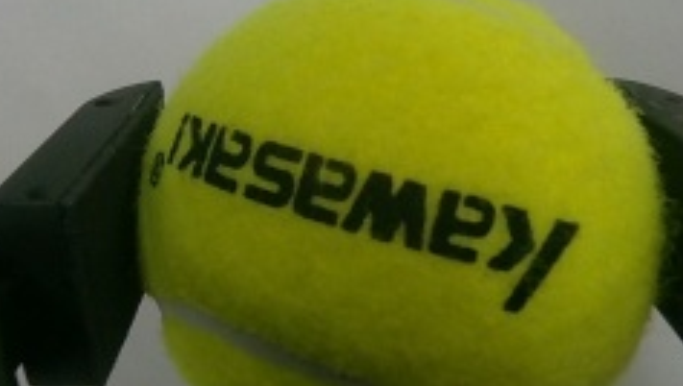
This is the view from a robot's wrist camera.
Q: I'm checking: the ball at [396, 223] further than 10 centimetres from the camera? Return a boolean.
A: false
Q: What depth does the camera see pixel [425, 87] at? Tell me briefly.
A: Its depth is about 6.8 centimetres.
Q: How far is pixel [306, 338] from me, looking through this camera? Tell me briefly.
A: I'd estimate 7.1 centimetres.
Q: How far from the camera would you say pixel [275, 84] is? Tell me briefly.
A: It's about 7.2 centimetres away.
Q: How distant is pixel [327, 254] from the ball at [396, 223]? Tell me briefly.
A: They're about 0.8 centimetres apart.
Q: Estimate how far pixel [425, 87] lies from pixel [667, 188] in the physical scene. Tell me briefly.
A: roughly 4.2 centimetres
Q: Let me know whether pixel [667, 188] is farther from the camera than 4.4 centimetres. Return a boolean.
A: true
